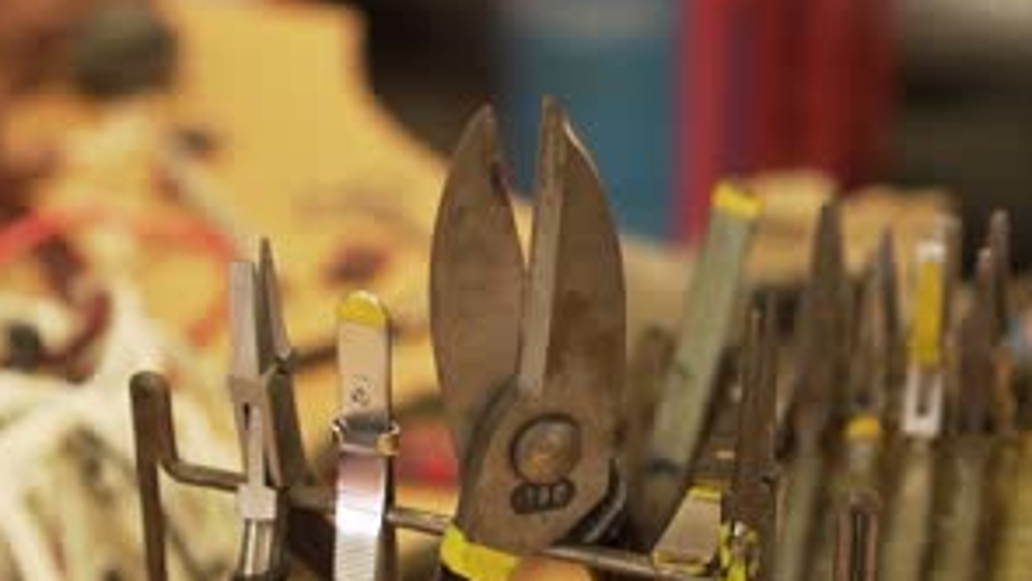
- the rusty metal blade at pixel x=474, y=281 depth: 69.3 centimeters
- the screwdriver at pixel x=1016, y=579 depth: 75.8 centimeters
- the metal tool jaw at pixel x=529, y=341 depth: 69.4 centimeters
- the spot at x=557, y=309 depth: 69.1 centimeters
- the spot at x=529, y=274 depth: 68.9 centimeters
